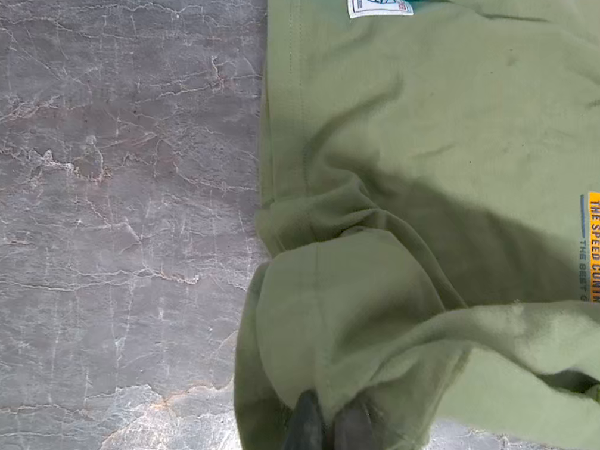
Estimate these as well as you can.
the spot at (503, 70) depth estimate	27.3cm.
the spot at (409, 126) camera depth	26.3cm.
measured distance the spot at (503, 70) to the spot at (409, 126)	8.5cm.
est. distance the spot at (226, 20) to the spot at (70, 49)	9.9cm.
